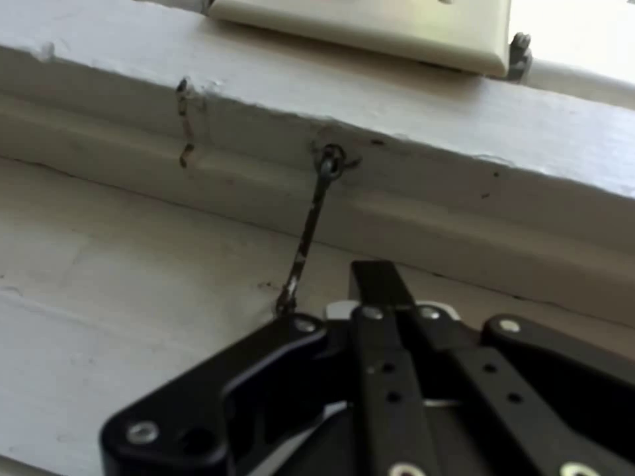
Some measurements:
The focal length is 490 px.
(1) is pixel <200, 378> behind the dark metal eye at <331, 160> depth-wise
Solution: no
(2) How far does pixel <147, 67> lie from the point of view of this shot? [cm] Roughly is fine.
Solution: about 17 centimeters
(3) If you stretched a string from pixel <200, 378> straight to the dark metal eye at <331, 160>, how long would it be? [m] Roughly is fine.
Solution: about 0.10 meters
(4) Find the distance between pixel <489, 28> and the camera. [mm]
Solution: about 183 millimeters
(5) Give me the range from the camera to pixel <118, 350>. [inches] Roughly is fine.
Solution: about 7 inches
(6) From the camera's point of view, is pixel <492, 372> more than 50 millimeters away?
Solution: yes
